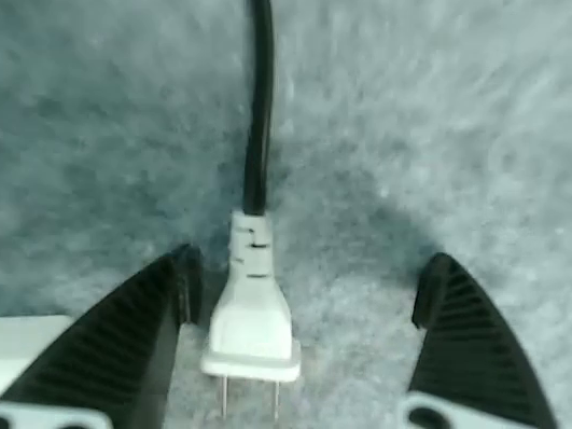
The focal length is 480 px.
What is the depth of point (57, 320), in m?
0.121
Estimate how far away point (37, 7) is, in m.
0.107
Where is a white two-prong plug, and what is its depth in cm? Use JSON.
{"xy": [252, 345], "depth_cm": 11.2}
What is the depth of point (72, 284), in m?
0.122
